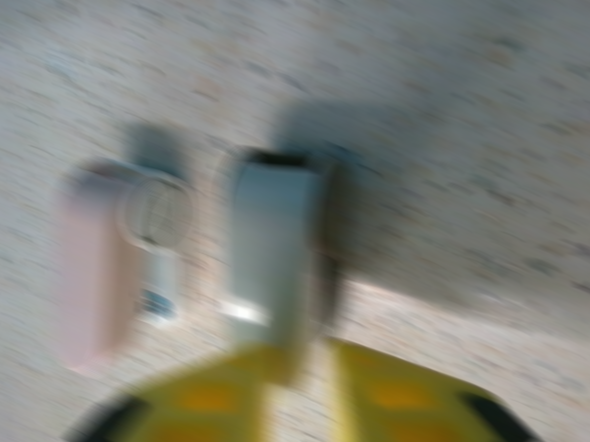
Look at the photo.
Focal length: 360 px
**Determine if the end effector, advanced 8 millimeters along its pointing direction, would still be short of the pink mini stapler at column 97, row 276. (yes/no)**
Yes

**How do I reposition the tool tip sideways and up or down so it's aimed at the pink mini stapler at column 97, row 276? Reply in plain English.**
About 60 millimeters left and 12 millimeters up.

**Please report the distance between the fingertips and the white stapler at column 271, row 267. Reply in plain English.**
27 millimeters.

